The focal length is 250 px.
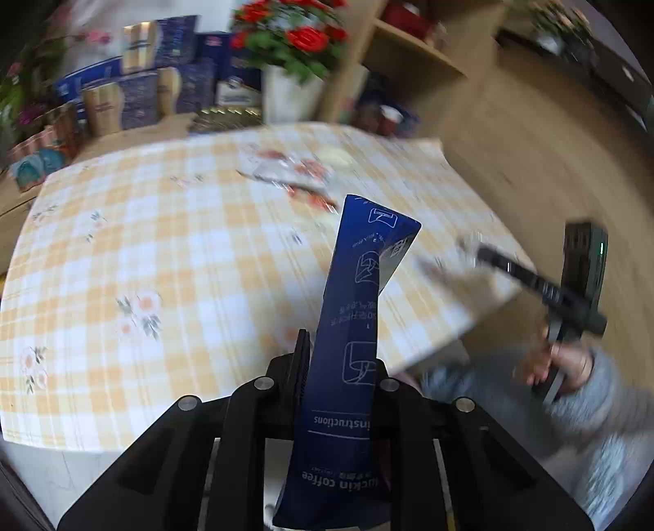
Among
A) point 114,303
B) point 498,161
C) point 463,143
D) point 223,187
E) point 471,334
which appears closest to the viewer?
point 114,303

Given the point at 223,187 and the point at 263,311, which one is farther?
the point at 223,187

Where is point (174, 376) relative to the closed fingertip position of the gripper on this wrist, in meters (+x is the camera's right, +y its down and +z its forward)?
(-0.147, 0.068, 0.068)

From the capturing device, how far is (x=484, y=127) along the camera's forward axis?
0.661m

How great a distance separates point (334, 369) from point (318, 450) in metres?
0.028

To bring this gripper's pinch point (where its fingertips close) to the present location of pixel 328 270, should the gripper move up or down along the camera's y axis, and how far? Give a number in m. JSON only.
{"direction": "up", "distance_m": 0.037}

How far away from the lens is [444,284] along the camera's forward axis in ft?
1.258

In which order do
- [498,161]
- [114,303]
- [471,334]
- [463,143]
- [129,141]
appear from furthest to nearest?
1. [471,334]
2. [463,143]
3. [498,161]
4. [129,141]
5. [114,303]

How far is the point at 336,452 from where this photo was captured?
0.059 metres

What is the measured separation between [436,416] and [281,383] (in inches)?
2.21

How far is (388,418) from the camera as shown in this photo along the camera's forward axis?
0.069 metres

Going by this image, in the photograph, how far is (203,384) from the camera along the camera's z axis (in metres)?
0.205

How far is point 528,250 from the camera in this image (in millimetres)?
630

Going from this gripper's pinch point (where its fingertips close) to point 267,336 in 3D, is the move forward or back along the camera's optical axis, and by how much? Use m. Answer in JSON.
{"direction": "forward", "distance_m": 0.125}

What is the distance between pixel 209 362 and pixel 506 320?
94.3 cm

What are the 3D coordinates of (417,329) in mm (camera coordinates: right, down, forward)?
(123, 77, 315)

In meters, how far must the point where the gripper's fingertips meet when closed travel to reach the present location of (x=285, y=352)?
0.136

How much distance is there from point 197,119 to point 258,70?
0.832 ft

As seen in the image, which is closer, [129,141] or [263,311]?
[263,311]

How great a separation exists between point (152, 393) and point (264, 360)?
0.125 metres

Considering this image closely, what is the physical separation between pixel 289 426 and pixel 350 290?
0.055 metres

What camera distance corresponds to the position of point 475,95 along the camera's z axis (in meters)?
0.605

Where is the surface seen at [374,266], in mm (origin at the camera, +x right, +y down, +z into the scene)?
(20, -2, 99)

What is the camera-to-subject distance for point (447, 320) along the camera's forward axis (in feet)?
1.119

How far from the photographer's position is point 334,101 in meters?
0.554

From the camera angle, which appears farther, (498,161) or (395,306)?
(498,161)

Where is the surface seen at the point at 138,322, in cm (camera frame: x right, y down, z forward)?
(-20.2, 5.5, 21.4)
